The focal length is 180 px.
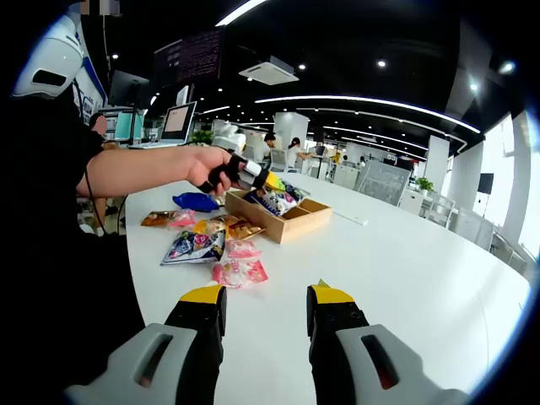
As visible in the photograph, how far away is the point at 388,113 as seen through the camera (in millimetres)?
3549

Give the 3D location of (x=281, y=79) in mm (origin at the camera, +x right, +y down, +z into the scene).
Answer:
(301, -2593, 2983)

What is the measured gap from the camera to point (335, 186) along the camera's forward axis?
3.605 ft

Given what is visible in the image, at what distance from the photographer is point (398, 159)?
4.432 m

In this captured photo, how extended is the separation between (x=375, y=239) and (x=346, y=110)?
5.302m

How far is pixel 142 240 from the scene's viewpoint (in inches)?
10.01

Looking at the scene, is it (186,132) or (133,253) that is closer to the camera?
(133,253)

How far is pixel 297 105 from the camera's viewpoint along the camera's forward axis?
4918 millimetres

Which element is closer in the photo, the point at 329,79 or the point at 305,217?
the point at 305,217

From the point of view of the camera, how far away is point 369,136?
486.6cm

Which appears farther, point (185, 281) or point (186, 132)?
point (186, 132)

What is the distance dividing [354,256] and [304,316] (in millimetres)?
193

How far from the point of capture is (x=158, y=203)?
16.45 inches

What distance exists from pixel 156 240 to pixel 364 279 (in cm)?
36.5

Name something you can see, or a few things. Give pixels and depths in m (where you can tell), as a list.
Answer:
- blue-and-purple pouch (194, 247)
- orange packet (157, 218): 0.320 m
- blue bag (195, 202): 0.396 m
- broad white table (405, 270): 0.269 m
- shallow wooden compartment tray (290, 224): 0.333 m

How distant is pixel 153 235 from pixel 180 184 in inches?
15.10

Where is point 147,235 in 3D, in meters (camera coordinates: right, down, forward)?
(-0.221, 0.056, 0.272)

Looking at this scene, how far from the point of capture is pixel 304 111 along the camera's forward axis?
524.2 cm
